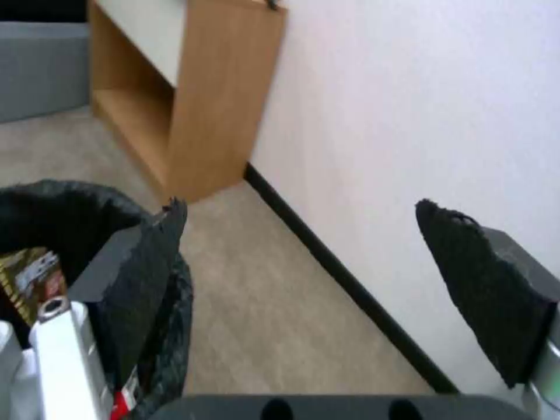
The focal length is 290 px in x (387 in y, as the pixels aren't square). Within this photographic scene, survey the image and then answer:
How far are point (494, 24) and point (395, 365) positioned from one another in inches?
24.80

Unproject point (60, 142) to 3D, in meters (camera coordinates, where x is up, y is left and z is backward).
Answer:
(0.144, 0.606, -0.781)

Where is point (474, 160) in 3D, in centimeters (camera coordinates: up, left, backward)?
(8.1, -40.5, -58.6)

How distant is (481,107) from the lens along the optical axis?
1.823ft

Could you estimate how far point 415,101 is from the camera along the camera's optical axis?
626 millimetres

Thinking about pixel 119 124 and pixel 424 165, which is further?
pixel 119 124

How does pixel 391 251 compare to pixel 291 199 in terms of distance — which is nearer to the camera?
pixel 391 251

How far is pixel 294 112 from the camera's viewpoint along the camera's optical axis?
82.7 cm

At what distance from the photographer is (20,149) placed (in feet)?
2.362

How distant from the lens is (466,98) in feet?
1.858

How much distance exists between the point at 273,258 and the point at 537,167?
0.608 meters

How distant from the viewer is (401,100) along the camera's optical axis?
2.109 feet

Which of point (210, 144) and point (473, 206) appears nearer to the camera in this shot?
point (473, 206)

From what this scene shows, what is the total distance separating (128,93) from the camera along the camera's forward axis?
3.014 ft

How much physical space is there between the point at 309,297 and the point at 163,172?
475 mm

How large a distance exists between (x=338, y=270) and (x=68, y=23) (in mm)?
945

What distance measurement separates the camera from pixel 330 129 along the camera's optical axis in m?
0.771
